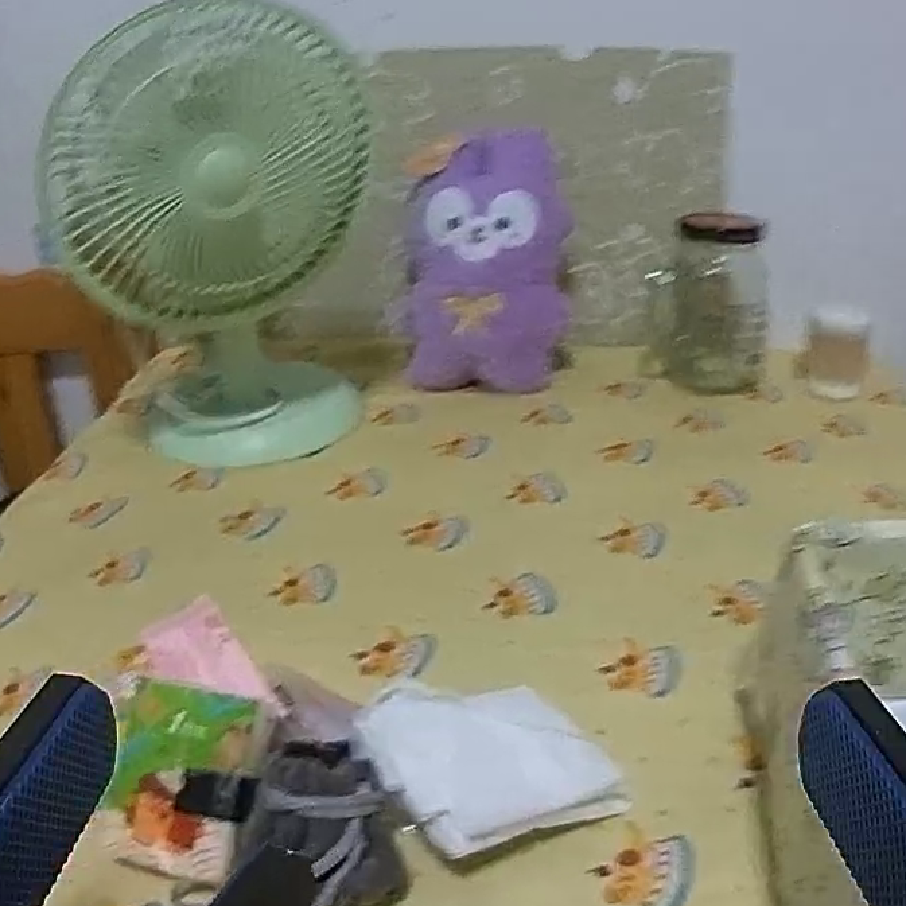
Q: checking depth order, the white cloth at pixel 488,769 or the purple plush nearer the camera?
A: white cloth
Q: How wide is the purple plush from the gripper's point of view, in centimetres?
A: 12.2
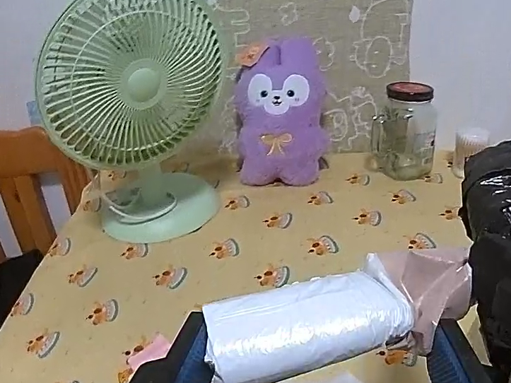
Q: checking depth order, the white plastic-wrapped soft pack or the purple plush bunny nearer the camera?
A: white plastic-wrapped soft pack
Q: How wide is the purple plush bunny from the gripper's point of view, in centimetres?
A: 12.0
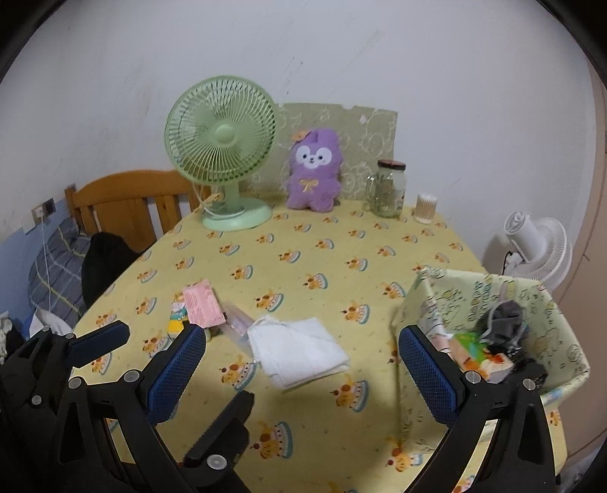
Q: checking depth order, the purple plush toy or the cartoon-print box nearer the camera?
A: cartoon-print box
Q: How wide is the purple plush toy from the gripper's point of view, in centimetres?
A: 12.2
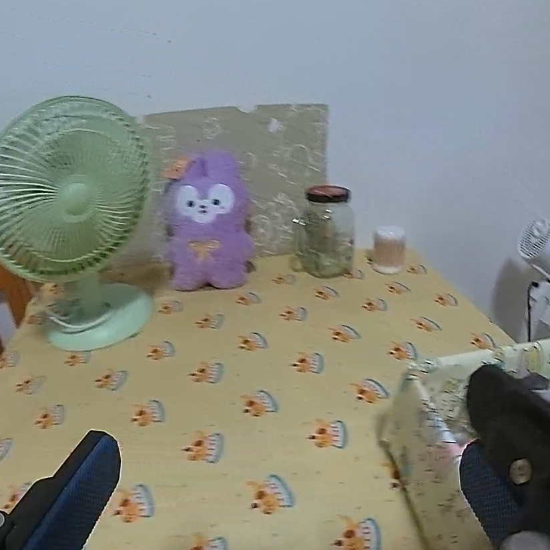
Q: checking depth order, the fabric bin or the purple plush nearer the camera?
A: fabric bin
